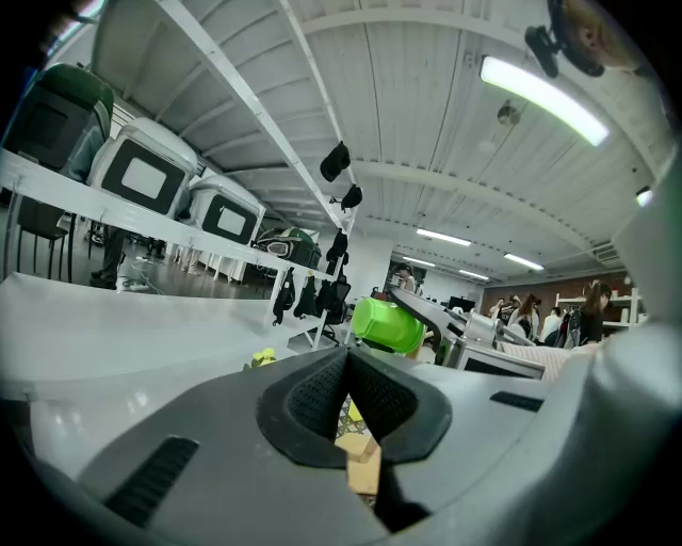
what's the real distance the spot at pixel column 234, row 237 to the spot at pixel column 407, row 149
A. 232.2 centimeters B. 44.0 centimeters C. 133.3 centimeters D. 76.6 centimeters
A
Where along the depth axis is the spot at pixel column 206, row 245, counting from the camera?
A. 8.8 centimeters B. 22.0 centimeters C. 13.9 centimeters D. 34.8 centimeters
D
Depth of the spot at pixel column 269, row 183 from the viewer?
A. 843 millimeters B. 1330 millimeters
A
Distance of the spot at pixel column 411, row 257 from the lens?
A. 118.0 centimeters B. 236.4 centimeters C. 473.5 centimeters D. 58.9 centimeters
C
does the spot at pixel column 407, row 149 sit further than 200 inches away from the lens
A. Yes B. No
B
